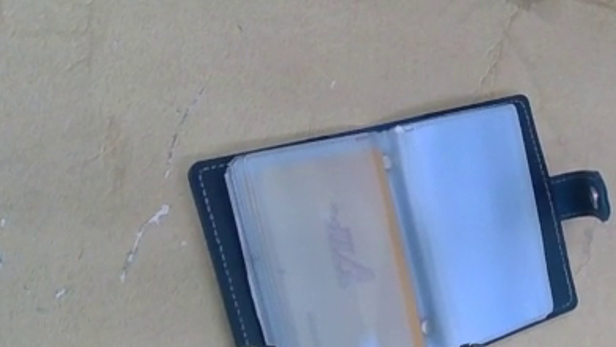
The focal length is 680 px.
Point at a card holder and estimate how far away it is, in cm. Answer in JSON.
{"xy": [383, 227], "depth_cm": 26.8}
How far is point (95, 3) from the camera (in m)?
0.231
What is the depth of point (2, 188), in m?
0.214
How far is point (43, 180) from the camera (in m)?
0.220
